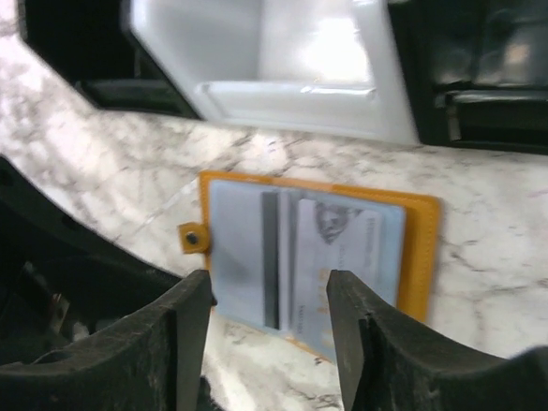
I need to move sideways to line up with the pale credit card seen at (337, 236), and the move is 1.3 inches to the right.
Along the gripper's pointing direction, the pale credit card seen at (337, 236) lies ahead of the fingertips by 2.1 inches.
